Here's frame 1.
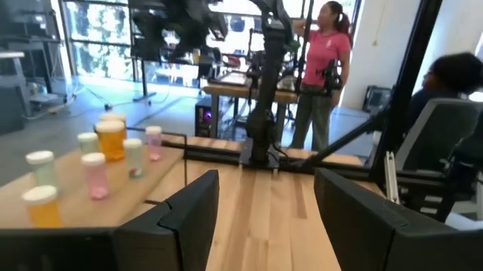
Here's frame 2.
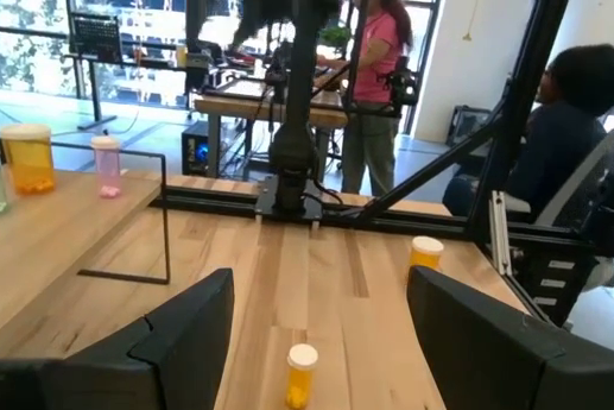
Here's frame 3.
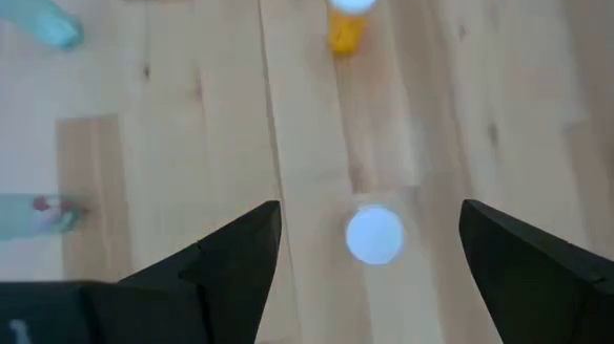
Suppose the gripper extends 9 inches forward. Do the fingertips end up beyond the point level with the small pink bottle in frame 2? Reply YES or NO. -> NO.
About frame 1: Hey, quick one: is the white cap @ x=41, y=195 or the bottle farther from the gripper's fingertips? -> The bottle.
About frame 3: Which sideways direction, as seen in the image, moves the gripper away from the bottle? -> Right.
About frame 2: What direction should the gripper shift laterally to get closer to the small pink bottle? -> Left.
